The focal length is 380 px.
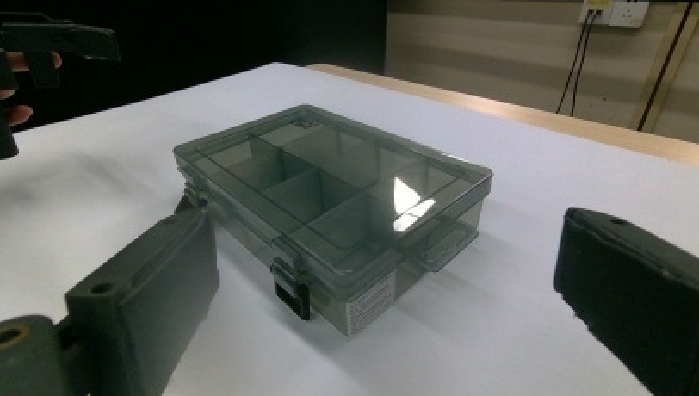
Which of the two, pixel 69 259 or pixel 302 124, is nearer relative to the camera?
pixel 69 259

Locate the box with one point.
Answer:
[331,207]

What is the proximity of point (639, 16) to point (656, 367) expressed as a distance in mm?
1470

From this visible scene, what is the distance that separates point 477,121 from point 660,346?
0.376 meters

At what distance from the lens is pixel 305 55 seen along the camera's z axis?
3.709 feet

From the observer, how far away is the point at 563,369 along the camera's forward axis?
0.173 metres

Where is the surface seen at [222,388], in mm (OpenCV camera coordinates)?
(-60, 90, 176)

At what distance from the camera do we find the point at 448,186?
8.75 inches

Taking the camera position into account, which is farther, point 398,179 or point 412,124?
point 412,124

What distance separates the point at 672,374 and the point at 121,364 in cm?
8.9

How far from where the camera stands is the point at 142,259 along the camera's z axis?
0.062m

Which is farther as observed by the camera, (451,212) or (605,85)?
(605,85)

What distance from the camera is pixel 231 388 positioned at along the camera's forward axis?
0.576 ft

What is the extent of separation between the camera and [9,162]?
0.396 metres

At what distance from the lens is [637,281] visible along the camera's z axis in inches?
2.70

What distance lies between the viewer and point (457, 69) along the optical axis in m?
1.587

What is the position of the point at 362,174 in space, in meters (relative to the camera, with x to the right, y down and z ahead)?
(0.010, -0.018, 0.295)

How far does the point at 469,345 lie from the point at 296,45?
1.064 meters
